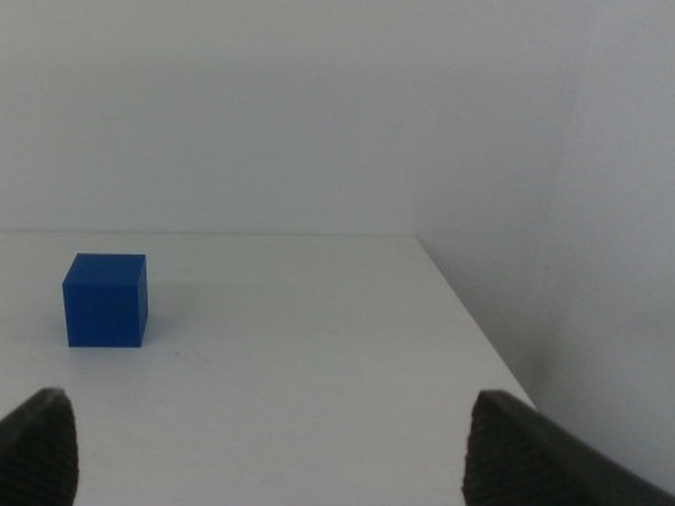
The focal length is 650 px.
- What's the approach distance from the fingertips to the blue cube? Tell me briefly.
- About 30.8 cm along the axis.
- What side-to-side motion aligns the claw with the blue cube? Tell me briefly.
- About 10.2 cm to the left.
